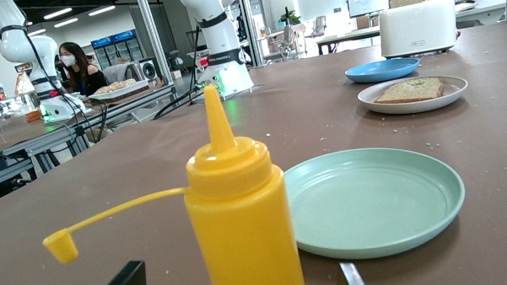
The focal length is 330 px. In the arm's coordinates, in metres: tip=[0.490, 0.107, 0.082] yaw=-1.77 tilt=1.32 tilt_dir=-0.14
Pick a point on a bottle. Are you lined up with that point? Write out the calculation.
Bottle: pixel (236, 204)
Spot straight below the gripper: (244, 270)
Gap right in the image ≈ 0.010 m (as if seen from straight overhead; perspective puts the point's pixel left of the landing spot)
Gap up in the image ≈ -0.015 m (as if seen from straight overhead; perspective puts the point's pixel above the landing spot)
Image right, in the arm's axes = (cos(yaw), sin(yaw)) = (cos(-1.77), sin(-1.77)) = (-0.198, -0.980)
Image up, in the arm's axes = (-sin(yaw), cos(yaw)) = (0.980, -0.198)
Move = gap right · image right + gap up · image up = 0.010 · (-0.198, -0.980) + (-0.015) · (0.980, -0.198) = (-0.017, -0.007) m
Target = tip + move = (0.490, 0.107) + (-0.017, -0.007) = (0.473, 0.100) m
Distance to move = √((-0.017)² + (-0.007)²) = 0.018 m
Lined up (within 0.02 m)? 0.018 < 0.02, so yes
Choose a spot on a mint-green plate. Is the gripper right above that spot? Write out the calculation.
Mint-green plate: pixel (362, 202)
Spot straight below the gripper: (244, 270)
Gap right in the image ≈ 0.099 m
Gap up in the image ≈ 0.172 m
Image right, in the arm's axes = (cos(yaw), sin(yaw)) = (cos(-1.77), sin(-1.77)) = (-0.198, -0.980)
Image up, in the arm's axes = (-sin(yaw), cos(yaw)) = (0.980, -0.198)
Move = gap right · image right + gap up · image up = 0.099 · (-0.198, -0.980) + 0.172 · (0.980, -0.198) = (0.149, -0.131) m
Target = tip + move = (0.490, 0.107) + (0.149, -0.131) = (0.639, -0.024) m
Distance to move = √(0.149² + (-0.131)²) = 0.198 m
Lined up (within 0.02 m)? 0.198 ≥ 0.02, so no
